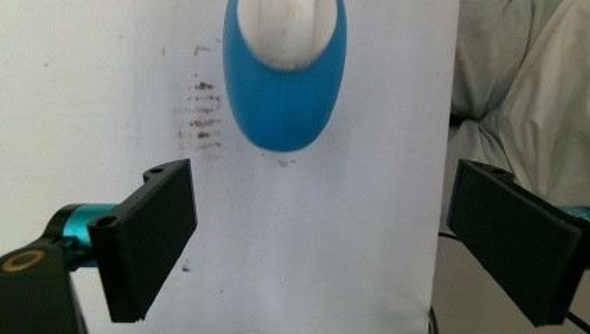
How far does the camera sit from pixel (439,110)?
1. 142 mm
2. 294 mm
2
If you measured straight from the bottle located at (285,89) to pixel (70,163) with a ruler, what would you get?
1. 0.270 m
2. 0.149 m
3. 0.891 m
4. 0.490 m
1
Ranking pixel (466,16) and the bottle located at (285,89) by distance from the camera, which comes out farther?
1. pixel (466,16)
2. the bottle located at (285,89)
1
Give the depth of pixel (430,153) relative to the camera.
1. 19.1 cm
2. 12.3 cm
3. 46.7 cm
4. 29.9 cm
4
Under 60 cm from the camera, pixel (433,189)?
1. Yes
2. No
1
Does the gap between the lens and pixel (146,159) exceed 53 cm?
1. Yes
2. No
2
